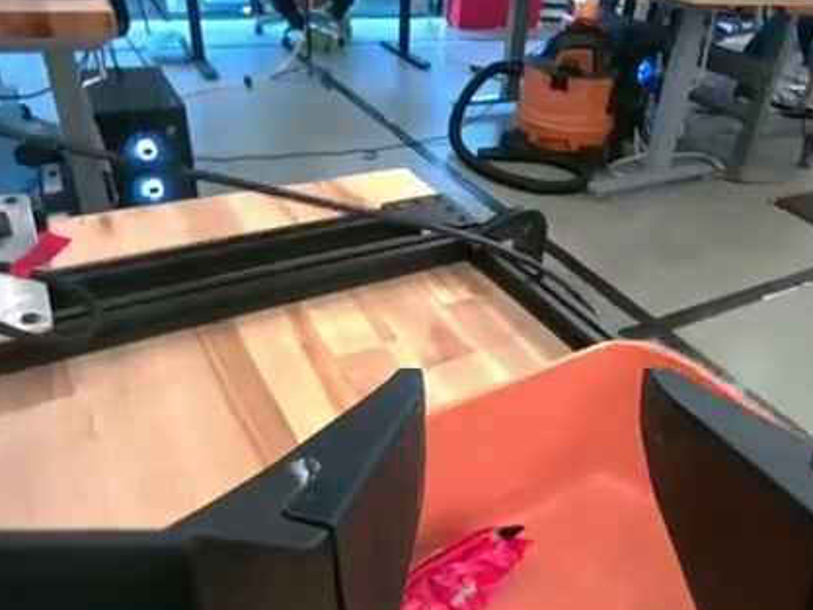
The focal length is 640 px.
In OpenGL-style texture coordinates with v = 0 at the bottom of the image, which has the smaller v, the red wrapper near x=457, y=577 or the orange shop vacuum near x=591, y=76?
The red wrapper
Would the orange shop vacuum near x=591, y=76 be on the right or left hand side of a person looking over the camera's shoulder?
Right
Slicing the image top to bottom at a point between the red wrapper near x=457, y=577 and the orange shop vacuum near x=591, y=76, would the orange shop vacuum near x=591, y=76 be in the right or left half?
Right
